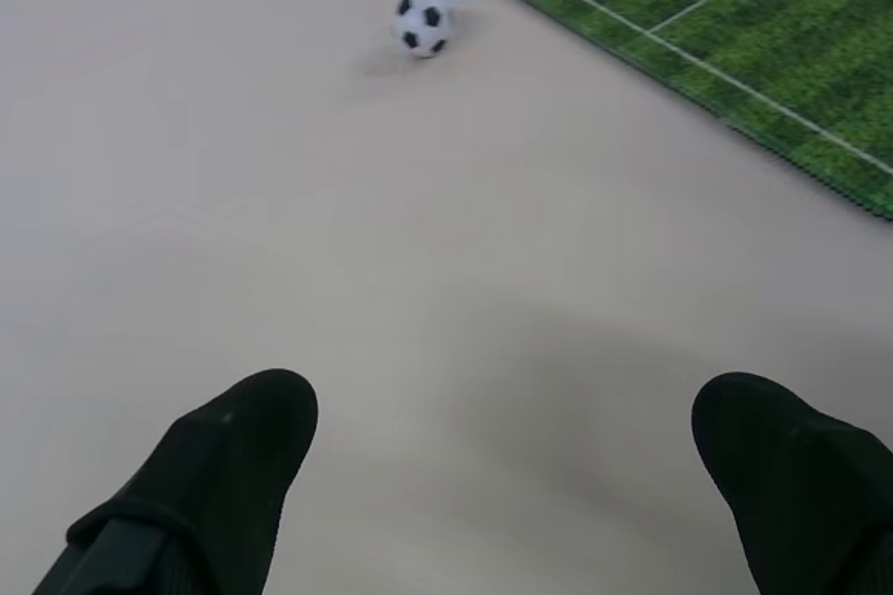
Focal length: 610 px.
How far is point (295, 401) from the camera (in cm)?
9.6
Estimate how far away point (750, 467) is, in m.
0.086
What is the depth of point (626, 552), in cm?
10.3
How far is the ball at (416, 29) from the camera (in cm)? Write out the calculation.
True size: about 2.5 cm
Opposite edges: (392, 29), (452, 29)
Size in pixels = 452 - 392 = 60 px
Depth = focal length * true size / size in pixels = 610 * 2.5 / 60 = 25.4 cm
